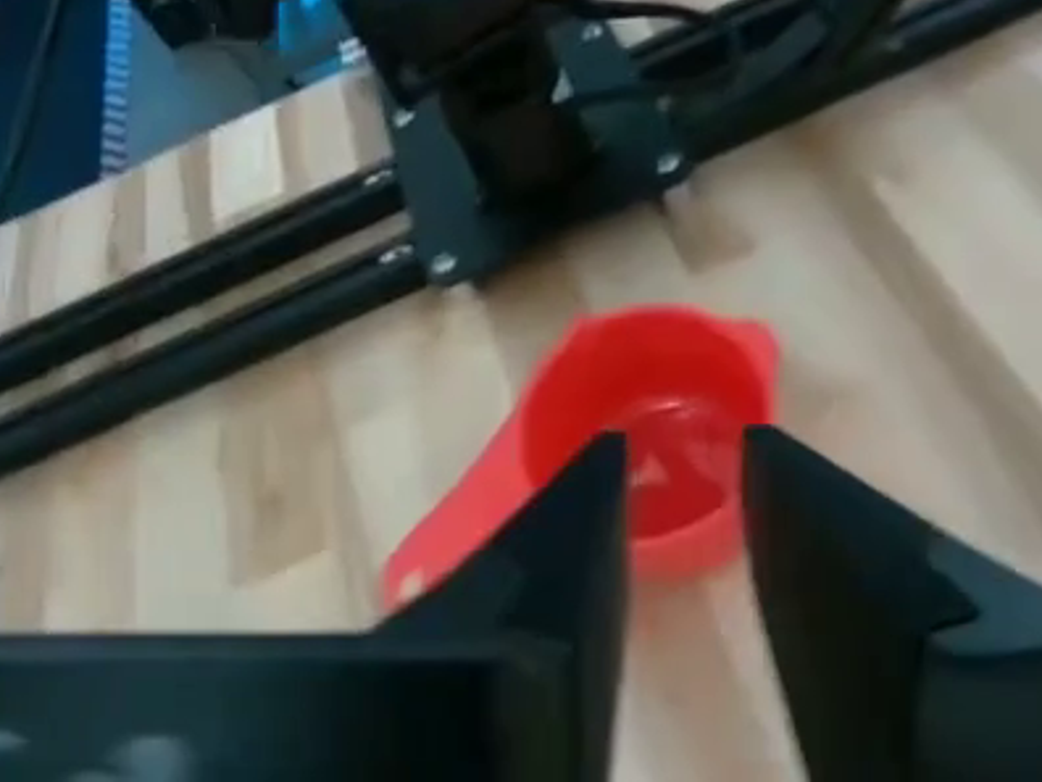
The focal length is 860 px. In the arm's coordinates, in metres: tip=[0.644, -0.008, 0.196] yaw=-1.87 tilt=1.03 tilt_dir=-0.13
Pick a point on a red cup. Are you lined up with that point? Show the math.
Red cup: pixel (656, 372)
Going straight down, the gripper lands at: (817, 754)
Gap right in the picture ≈ -0.036 m
Gap up in the picture ≈ 0.122 m
Picture right, in the arm's axes = (cos(yaw), sin(yaw)) = (cos(-1.87), sin(-1.87)) = (-0.295, -0.956)
Picture up, in the arm's axes = (-sin(yaw), cos(yaw)) = (0.956, -0.295)
Move = gap right × picture right + gap up × picture up = -0.036 × (-0.295, -0.956) + 0.122 × (0.956, -0.295) = (0.127, -0.002) m
Goal = tip + move = (0.644, -0.008) + (0.127, -0.002) = (0.771, -0.010) m
Length of the move = √(0.127² + (-0.002)²) = 0.127 m
Lined up (within 0.02 m)? 0.127 ≥ 0.02, so no
